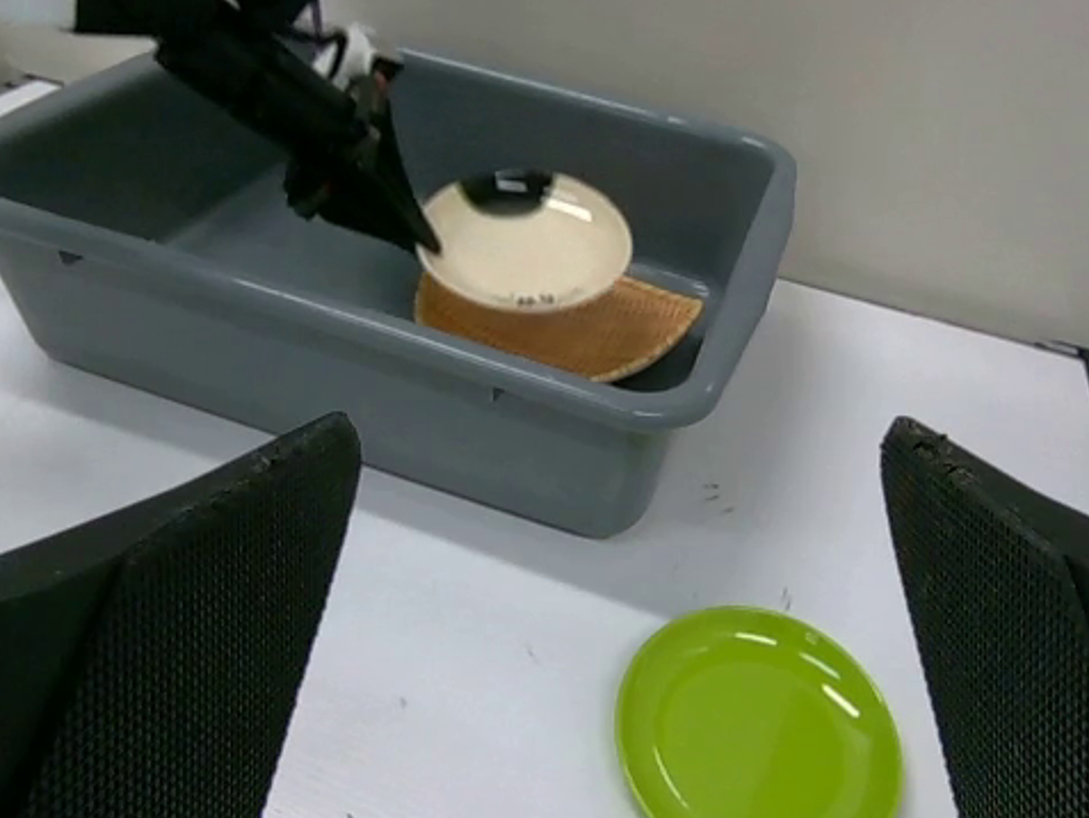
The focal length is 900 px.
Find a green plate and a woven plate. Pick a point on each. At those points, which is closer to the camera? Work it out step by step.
Green plate: at (756, 736), depth: about 47.2 cm
Woven plate: at (603, 339), depth: about 67.6 cm
Compare the depths: 47.2 < 67.6
Answer: green plate
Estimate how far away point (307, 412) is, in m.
0.559
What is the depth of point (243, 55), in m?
0.495
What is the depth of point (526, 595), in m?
0.526
